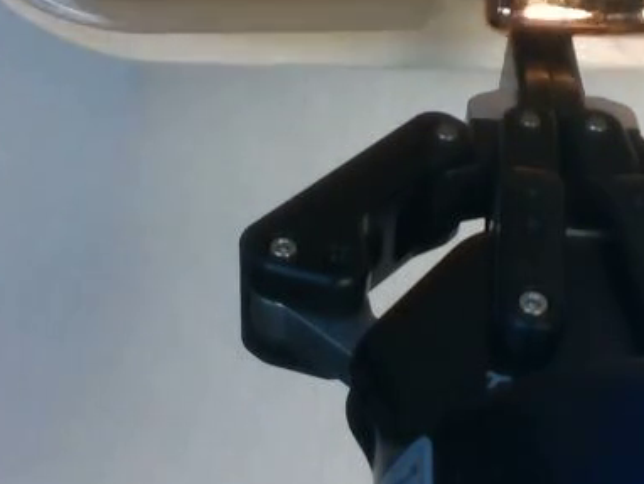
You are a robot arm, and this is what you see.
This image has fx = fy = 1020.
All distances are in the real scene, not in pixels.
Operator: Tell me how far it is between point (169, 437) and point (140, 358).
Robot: 51 millimeters or so.
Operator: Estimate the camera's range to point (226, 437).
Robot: Somewhere near 558 millimeters.
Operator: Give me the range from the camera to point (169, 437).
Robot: About 560 millimeters from the camera.
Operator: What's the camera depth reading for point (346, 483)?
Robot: Roughly 568 millimeters.
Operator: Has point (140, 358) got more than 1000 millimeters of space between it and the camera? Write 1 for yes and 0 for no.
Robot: 0
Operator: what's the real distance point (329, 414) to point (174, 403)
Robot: Around 82 millimeters.
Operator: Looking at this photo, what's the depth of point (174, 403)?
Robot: Depth: 550 millimeters.
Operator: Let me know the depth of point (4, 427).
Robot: Approximately 562 millimeters.
